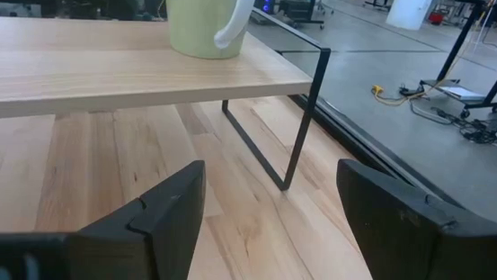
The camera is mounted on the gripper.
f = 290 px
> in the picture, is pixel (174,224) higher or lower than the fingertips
lower
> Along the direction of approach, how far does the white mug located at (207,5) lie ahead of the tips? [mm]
about 183 mm
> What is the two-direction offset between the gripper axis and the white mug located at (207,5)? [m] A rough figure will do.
left by 0.04 m, up by 0.06 m
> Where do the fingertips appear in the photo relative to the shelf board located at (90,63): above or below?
below
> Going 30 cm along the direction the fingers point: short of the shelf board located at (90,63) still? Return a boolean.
false
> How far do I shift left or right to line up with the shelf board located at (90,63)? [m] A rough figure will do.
left by 0.14 m
